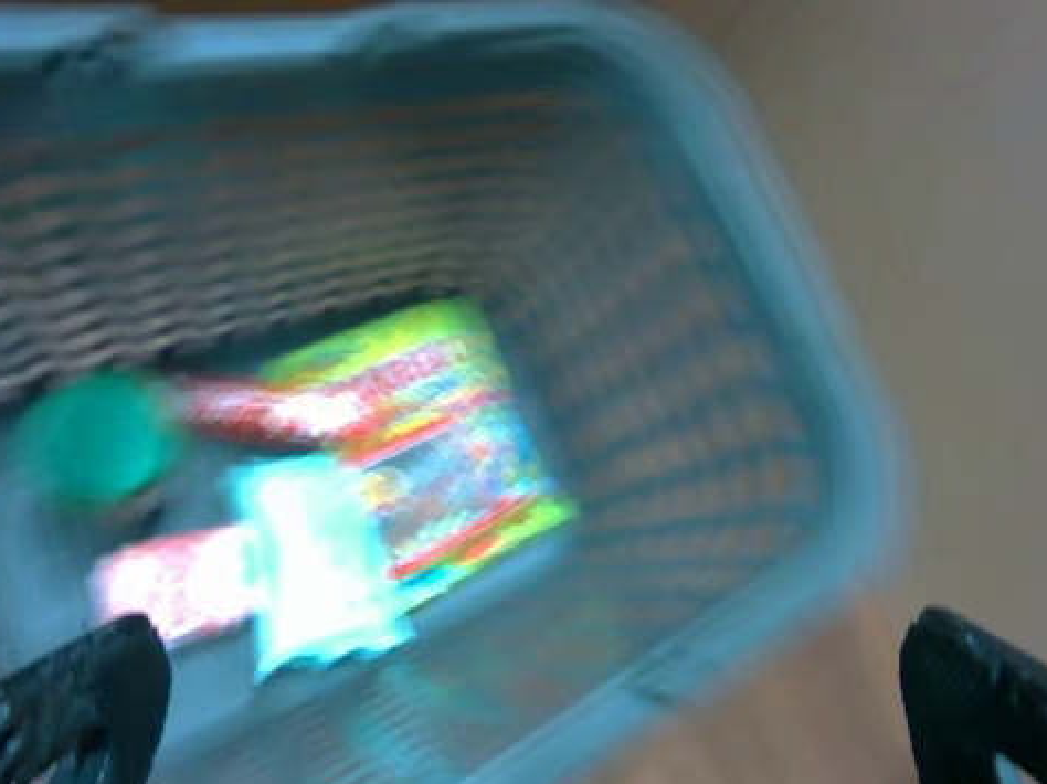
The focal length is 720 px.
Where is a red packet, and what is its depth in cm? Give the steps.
Location: (175, 577)
Endpoints: (165, 536), (182, 641)
Size in pixels = √((182 − 165)² + (641 − 536)²) = 106 px
Real size ≈ 6.0 cm
Distance from the camera = focal length × real size ÷ size in pixels = 720 × 6.0 ÷ 106 = 40.8 cm
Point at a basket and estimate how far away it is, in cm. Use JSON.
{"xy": [142, 188], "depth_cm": 31.4}
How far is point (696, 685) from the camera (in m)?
0.275
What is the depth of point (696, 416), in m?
0.423
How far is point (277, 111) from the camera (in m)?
0.307
